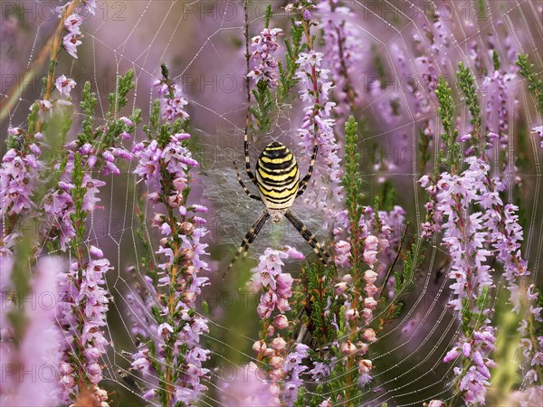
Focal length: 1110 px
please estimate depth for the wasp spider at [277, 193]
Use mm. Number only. 204
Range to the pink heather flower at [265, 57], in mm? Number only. 212
